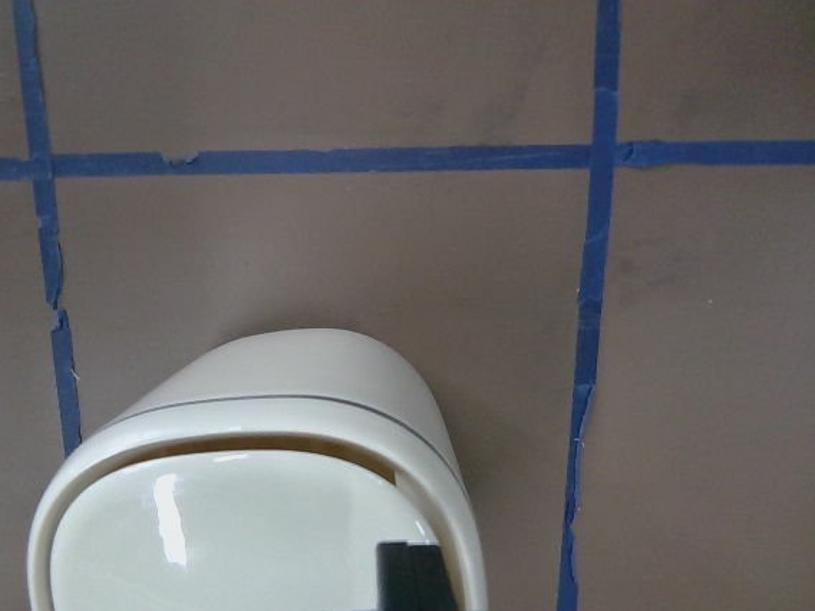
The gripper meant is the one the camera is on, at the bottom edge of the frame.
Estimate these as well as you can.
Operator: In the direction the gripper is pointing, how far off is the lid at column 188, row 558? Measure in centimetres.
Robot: Something like 2.1 cm.
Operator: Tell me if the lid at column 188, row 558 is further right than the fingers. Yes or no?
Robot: No
